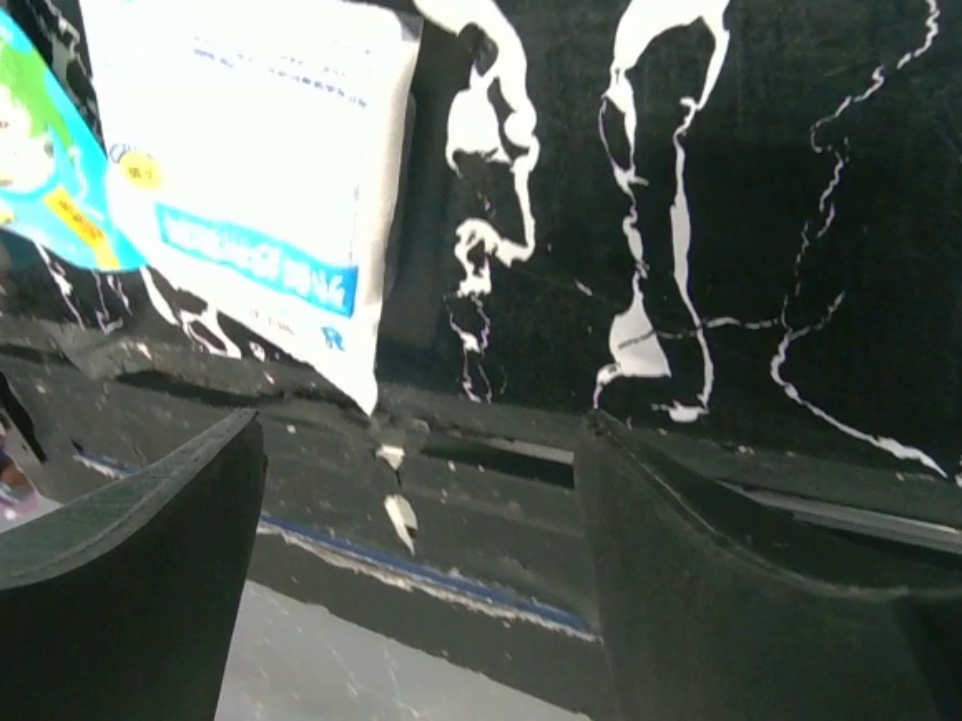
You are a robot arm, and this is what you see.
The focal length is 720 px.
how far do the fingers have to go forward to get to the coloured packet at (x=251, y=98)
Give it in m. Format: JSON Answer: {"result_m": 0.061}
Side offset from my fingertips to the coloured packet at (x=251, y=98)? Give it in m. Format: JSON Positive means left. Answer: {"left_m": 0.036}
